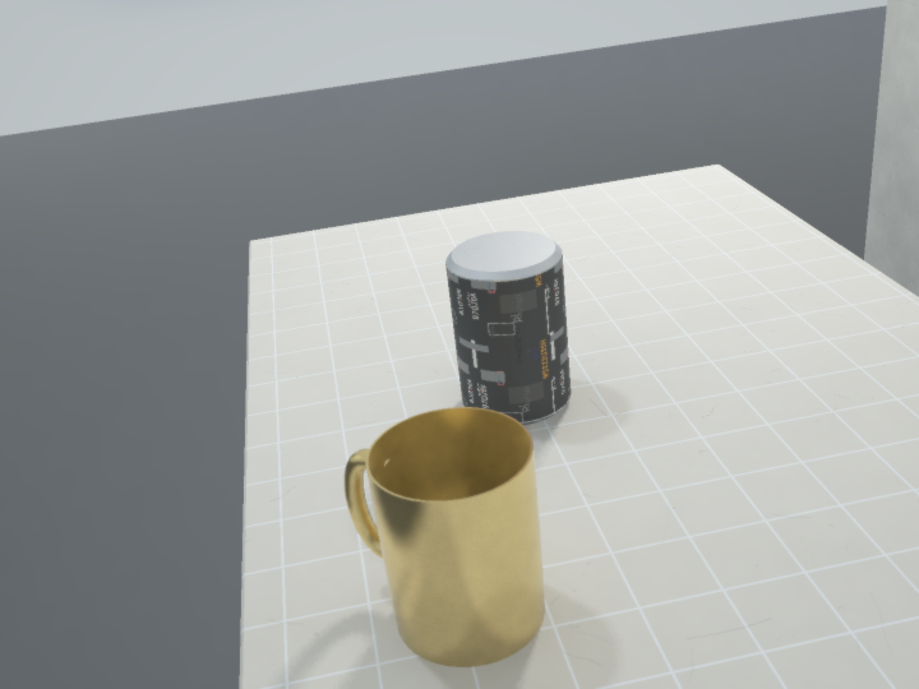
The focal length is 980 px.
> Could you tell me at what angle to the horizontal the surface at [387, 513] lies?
90°.
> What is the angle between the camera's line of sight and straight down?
63°.
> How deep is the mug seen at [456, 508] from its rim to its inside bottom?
3.7in.
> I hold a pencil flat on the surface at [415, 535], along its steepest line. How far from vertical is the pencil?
0°.
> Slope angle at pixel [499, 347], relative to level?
90°.
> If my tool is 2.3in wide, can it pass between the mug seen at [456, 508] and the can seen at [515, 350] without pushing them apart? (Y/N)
Y.
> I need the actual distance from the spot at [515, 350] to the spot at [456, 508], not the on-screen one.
8.2in.
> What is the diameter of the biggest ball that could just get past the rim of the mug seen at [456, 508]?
2.9in.
